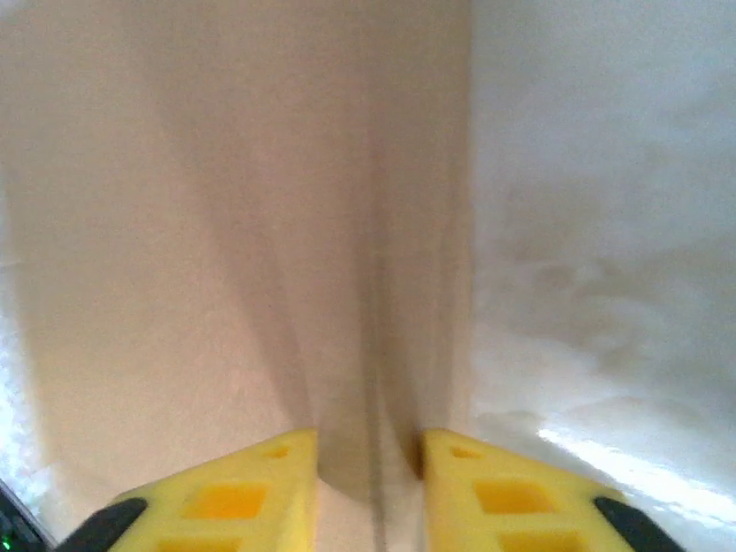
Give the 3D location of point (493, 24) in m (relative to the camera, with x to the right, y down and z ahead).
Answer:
(0.030, -0.062, 0.108)

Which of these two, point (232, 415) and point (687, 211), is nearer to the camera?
point (687, 211)

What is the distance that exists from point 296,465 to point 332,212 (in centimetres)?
8.5

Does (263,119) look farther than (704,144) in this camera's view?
Yes

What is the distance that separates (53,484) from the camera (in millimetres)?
341

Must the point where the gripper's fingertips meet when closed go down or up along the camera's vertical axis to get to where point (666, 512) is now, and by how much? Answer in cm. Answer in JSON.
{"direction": "down", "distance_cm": 1.9}

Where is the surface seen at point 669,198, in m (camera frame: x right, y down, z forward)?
(0.063, -0.017, 0.094)

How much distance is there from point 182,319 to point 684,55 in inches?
7.43

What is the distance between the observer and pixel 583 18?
3.83 inches

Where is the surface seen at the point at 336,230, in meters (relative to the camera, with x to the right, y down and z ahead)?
(-0.010, -0.016, 0.142)

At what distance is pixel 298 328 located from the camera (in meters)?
0.16

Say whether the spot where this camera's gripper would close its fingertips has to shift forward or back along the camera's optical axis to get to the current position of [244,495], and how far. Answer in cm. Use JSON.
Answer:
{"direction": "back", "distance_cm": 2.2}

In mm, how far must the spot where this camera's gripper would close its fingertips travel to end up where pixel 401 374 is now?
44

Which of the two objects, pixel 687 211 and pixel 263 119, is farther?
pixel 263 119

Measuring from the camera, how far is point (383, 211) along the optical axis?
0.435 feet

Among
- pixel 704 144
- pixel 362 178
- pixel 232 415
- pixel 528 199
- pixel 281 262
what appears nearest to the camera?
pixel 704 144

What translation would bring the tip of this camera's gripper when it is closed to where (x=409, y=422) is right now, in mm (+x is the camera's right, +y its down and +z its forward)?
(12, 7, 43)

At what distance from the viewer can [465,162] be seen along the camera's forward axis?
0.387 ft

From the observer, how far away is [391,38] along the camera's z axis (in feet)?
0.41

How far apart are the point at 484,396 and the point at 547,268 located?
4.0 cm

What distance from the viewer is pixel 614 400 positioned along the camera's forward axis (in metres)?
0.11

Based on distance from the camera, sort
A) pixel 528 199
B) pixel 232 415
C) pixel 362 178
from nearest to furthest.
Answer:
pixel 528 199, pixel 362 178, pixel 232 415

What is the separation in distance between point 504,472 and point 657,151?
0.240 feet

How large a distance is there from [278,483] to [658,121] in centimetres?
10.1

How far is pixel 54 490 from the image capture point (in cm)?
34.1

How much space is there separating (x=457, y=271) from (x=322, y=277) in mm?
46

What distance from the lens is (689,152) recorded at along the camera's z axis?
0.298ft
